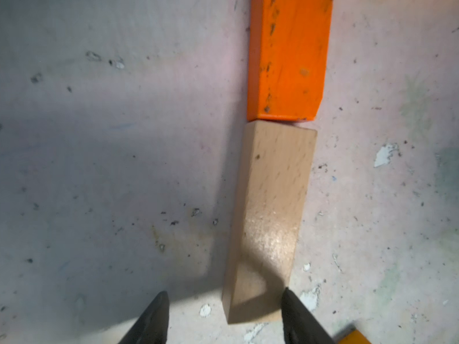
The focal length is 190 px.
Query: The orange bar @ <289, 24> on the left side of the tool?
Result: no
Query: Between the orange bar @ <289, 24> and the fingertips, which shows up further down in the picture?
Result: the fingertips
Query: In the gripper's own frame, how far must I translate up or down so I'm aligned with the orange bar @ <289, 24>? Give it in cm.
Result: up 10.5
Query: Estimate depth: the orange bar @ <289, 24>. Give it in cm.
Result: 7.0
